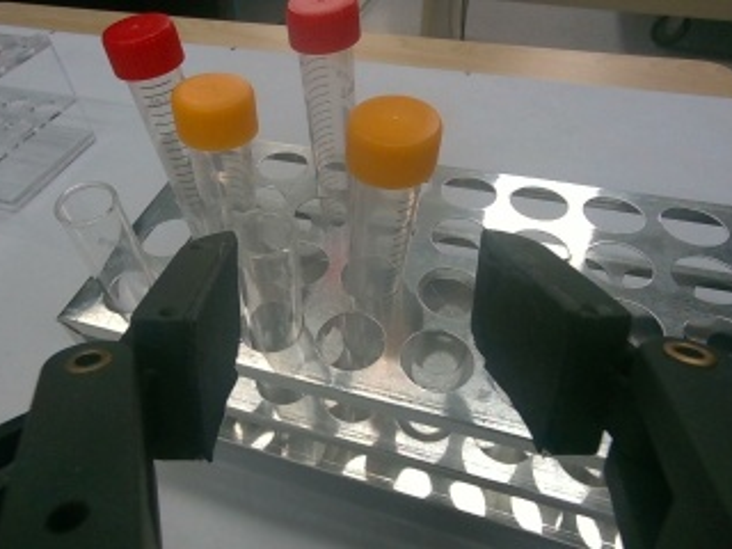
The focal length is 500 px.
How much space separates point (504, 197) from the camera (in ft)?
0.575

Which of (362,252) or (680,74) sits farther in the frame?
(680,74)

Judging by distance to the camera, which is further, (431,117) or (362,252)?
(362,252)

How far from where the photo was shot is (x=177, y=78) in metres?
0.142

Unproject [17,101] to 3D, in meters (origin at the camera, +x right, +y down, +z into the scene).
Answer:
(-0.203, -0.101, 0.271)

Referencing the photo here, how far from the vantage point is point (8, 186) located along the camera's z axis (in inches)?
11.18

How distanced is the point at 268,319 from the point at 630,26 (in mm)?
2427

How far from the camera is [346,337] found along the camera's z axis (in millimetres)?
135

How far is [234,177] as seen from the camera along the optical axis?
0.427 ft

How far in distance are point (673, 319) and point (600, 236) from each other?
0.110 feet

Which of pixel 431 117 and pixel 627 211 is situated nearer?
pixel 431 117

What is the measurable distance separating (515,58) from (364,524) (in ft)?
1.348

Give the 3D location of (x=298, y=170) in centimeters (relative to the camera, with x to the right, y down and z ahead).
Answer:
(-2.7, -4.1, 19.5)

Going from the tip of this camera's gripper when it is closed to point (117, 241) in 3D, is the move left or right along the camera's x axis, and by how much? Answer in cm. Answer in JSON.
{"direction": "left", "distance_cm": 6.5}

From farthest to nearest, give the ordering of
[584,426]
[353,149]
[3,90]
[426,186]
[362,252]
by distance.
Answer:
[3,90] > [426,186] > [362,252] > [353,149] > [584,426]

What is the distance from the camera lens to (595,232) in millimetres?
164

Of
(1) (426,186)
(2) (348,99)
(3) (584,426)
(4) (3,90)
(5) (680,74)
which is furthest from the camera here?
(5) (680,74)

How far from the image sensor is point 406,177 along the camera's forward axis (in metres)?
0.108

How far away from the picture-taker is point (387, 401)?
0.124 meters

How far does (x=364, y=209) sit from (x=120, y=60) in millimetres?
82

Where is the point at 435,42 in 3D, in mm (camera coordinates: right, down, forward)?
(64, -218, 472)

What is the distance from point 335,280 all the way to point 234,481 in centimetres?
9.2

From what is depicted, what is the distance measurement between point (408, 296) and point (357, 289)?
15 millimetres

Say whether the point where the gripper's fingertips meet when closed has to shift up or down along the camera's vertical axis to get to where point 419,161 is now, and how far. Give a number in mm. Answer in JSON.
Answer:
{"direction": "up", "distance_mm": 30}

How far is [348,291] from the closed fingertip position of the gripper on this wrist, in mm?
31

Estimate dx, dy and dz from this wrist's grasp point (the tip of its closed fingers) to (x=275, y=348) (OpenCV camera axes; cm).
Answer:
(-2.3, 1.4, 2.1)

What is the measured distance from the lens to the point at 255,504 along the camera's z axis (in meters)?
0.177
